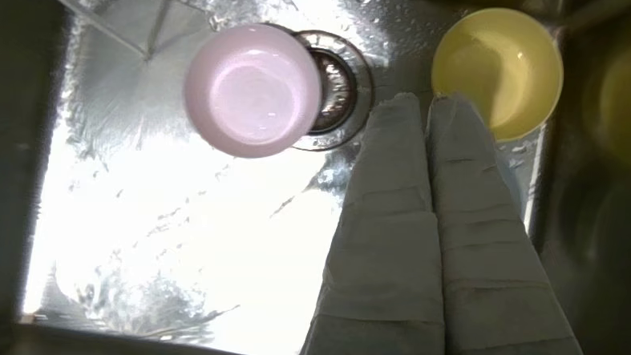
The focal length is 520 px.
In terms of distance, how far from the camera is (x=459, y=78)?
0.48 m

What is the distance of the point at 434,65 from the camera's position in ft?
1.58

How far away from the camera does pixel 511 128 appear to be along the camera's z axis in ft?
1.52

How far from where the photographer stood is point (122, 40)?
512mm

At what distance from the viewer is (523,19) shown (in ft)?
1.48

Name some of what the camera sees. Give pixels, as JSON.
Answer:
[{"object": "pink bowl", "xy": [252, 90]}, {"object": "yellow bowl", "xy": [497, 67]}, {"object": "drain strainer", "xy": [338, 89]}]

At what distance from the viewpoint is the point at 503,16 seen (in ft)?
1.49

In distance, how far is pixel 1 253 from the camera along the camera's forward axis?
1.587ft
